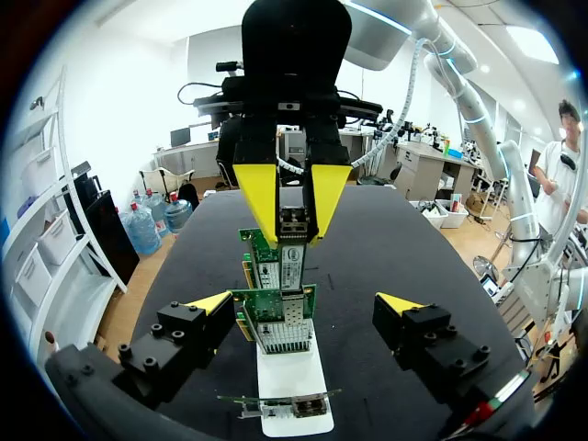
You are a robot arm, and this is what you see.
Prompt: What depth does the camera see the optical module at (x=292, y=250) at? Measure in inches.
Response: 4.1 inches.

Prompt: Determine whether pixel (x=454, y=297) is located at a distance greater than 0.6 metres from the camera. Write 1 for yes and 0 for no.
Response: 0

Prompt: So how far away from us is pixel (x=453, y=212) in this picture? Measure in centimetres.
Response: 167.0 centimetres.

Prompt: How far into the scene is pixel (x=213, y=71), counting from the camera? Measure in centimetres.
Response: 192.7 centimetres.

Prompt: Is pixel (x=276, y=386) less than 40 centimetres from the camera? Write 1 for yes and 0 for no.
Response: 1

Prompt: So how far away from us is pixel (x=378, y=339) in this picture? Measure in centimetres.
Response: 22.5 centimetres.

